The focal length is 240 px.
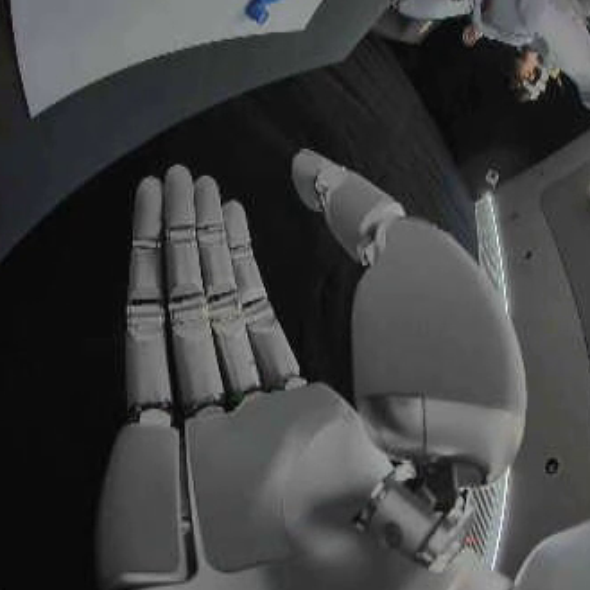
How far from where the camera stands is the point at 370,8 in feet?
1.329

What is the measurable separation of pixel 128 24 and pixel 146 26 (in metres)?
0.018

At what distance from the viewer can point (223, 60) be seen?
0.242 m

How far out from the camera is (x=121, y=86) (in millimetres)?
150

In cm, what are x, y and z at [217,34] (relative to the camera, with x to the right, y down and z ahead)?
(-8.8, -21.9, 18.9)

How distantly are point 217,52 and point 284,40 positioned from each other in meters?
0.156

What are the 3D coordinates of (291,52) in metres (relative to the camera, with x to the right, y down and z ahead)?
(-0.011, -0.366, 0.362)

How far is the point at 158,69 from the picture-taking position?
6.76 inches

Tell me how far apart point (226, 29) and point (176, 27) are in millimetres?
73

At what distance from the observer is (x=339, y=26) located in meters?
0.396

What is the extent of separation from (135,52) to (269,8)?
0.176 meters

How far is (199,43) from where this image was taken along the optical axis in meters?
0.182

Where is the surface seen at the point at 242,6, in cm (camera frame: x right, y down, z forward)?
(-6.0, -23.9, 17.4)

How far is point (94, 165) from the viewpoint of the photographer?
0.195 meters

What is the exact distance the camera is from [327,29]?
1.230 ft

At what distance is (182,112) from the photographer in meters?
0.267
